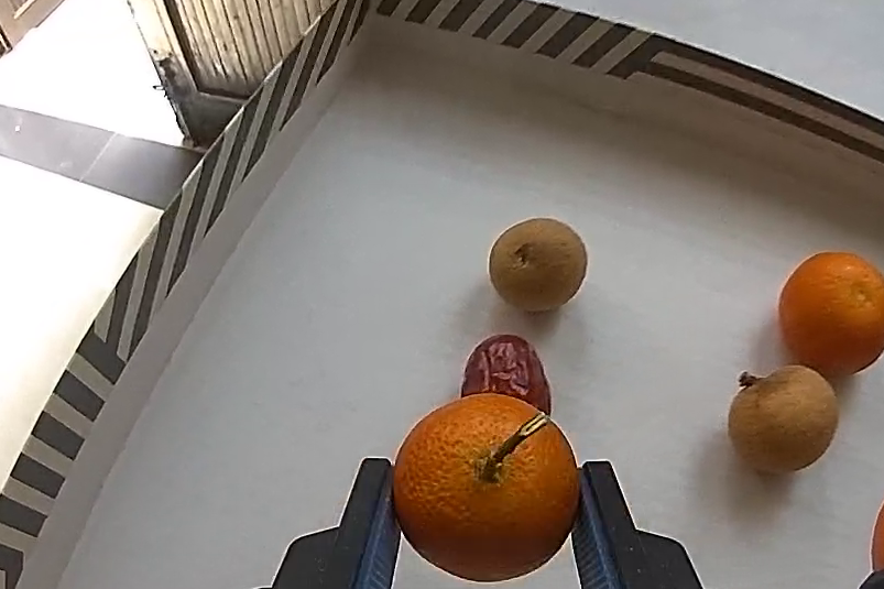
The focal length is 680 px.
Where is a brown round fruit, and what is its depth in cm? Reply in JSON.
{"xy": [536, 255], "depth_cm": 16.7}
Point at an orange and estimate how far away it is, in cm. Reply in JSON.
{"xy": [488, 469], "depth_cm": 10.1}
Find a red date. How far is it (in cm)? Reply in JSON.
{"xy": [505, 364], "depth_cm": 15.8}
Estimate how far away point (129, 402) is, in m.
0.158
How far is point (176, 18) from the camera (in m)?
0.968
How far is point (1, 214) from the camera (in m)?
1.165
